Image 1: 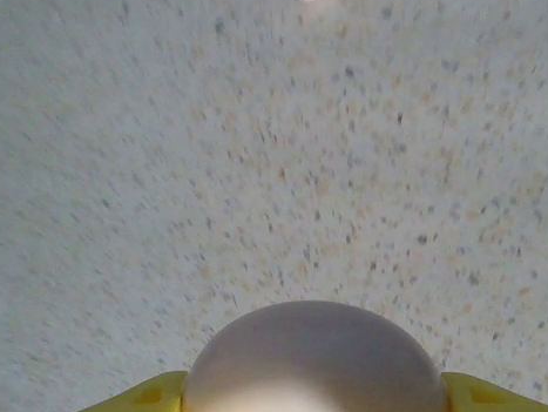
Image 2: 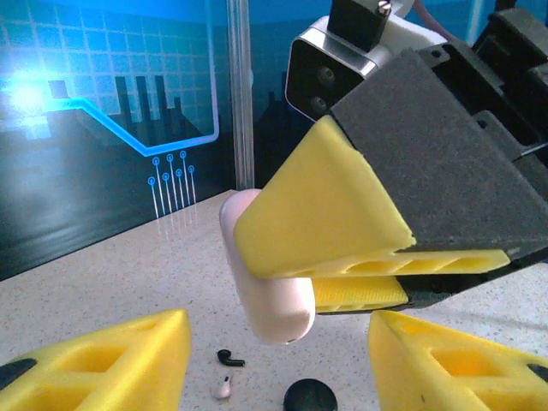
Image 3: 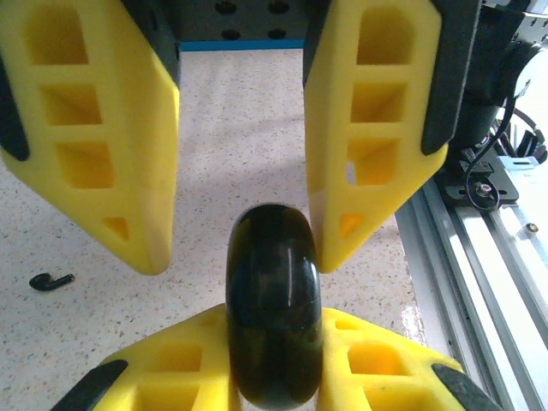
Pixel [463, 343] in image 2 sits 3in from the camera.
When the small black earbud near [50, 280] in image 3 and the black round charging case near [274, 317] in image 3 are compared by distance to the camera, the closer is the black round charging case.
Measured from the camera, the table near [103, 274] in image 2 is 21in away.
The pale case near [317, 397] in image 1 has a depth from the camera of 3in.
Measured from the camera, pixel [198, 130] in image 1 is 9in away.
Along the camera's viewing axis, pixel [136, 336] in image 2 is 3in out.
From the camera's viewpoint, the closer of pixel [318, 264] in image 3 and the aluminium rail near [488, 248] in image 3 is pixel [318, 264] in image 3.
